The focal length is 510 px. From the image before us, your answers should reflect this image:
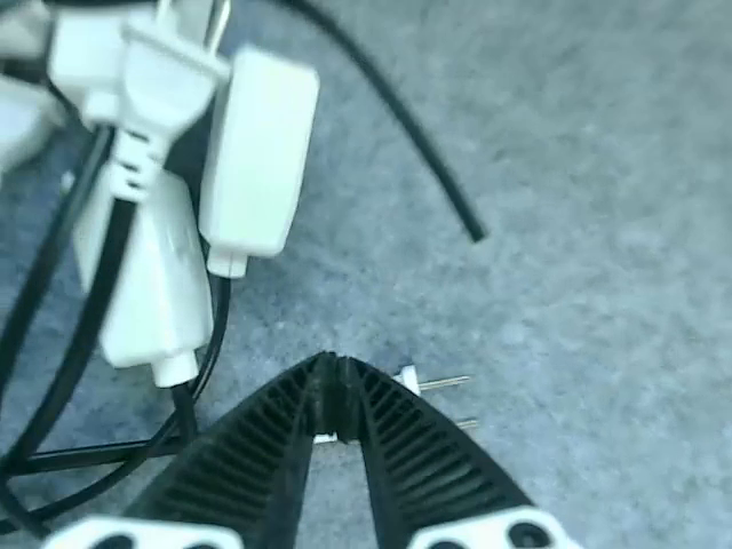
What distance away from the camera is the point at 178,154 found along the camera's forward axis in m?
0.15

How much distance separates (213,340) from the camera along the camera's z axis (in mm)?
147

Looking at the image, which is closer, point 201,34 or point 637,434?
point 201,34

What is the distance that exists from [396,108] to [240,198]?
0.06m

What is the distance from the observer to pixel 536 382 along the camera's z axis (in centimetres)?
15.6

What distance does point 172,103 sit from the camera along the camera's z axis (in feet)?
0.39

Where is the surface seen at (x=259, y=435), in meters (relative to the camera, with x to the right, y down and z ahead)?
(-0.022, 0.030, 0.096)

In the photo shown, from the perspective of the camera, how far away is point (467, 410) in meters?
0.15

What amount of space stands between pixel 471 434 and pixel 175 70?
125mm

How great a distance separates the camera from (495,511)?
82 millimetres

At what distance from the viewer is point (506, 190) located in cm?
15.5

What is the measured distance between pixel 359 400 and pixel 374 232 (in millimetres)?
56

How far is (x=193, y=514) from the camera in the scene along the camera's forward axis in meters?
0.08

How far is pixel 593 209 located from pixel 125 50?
0.434ft

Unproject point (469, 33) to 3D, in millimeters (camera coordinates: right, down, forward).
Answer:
(27, -72, 154)

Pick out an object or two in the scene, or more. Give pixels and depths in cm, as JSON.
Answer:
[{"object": "small plug", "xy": [432, 383], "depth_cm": 15.3}, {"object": "moulded plug", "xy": [137, 69], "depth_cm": 11.5}]
